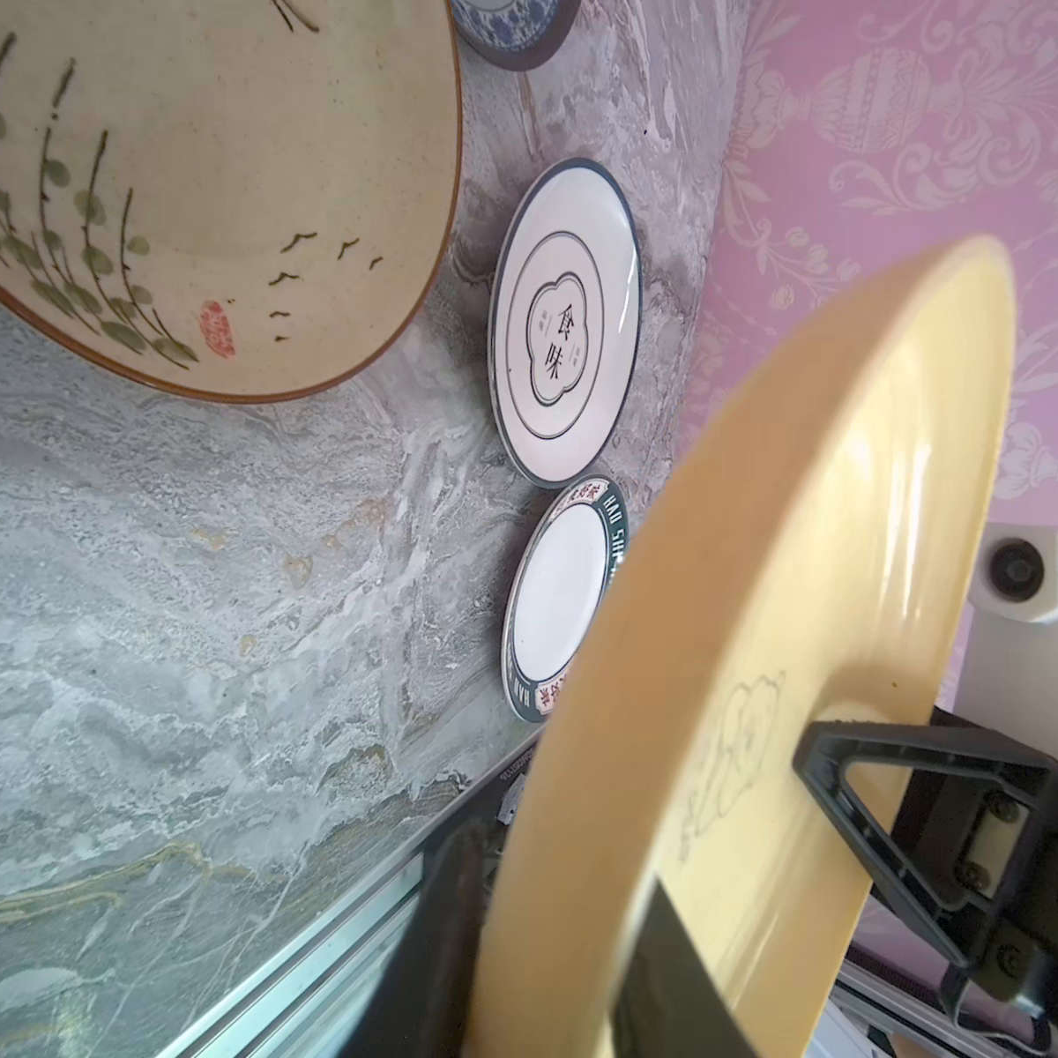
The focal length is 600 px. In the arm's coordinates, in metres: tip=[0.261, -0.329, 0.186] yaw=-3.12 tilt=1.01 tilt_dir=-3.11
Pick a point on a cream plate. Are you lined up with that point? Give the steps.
Cream plate: at (179, 170)
Spot straight below the gripper: (41, 554)
Error right in the image: about 0.063 m
Error up in the image: about 0.097 m
Image right, in the arm's axes = (cos(yaw), sin(yaw)) = (cos(-3.12), sin(-3.12)) = (-1.000, -0.022)
Image up, in the arm's axes = (-sin(yaw), cos(yaw)) = (0.022, -1.000)
Move = error right * image right + error up * image up = 0.063 * (-1.000, -0.022) + 0.097 * (0.022, -1.000) = (-0.061, -0.098) m
Target = tip + move = (0.261, -0.329) + (-0.061, -0.098) = (0.200, -0.427) m
Distance to move = sqrt((-0.061)^2 + (-0.098)^2) = 0.115 m
Lined up (within 0.02 m)? 0.115 >= 0.02, so no
